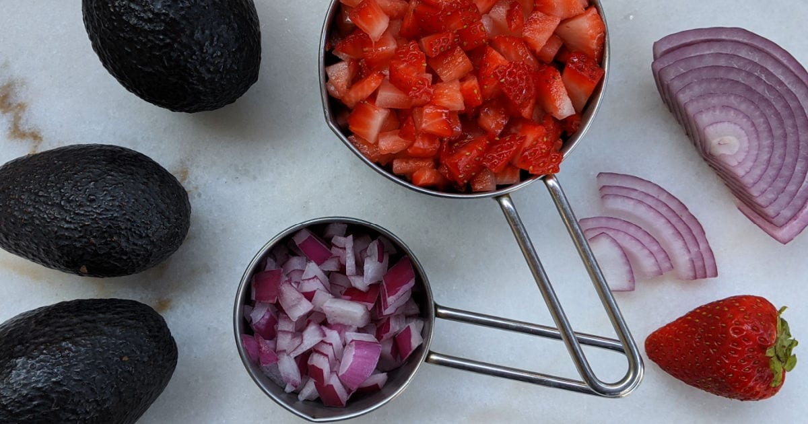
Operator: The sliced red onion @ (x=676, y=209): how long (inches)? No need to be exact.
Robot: around 2in
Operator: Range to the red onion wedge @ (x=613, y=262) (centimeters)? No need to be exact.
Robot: around 37cm
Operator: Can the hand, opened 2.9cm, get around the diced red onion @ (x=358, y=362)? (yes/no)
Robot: yes
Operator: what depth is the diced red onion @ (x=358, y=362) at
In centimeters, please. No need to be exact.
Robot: around 34cm
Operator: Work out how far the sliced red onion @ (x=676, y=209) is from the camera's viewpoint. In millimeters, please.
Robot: around 372mm
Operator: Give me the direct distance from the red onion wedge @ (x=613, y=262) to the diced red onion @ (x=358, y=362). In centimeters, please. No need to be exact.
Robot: around 11cm
